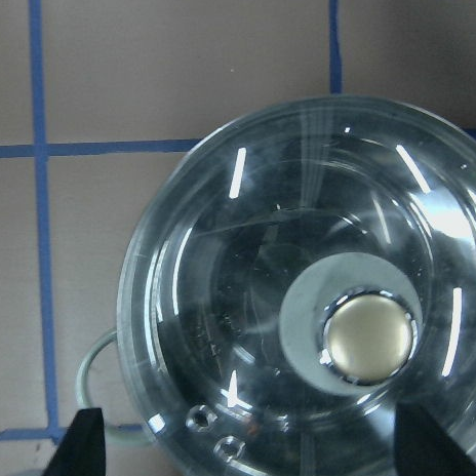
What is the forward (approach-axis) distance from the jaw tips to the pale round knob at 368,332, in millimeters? 46 mm.
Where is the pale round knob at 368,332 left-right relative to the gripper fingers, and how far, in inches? Right 2.2 in.
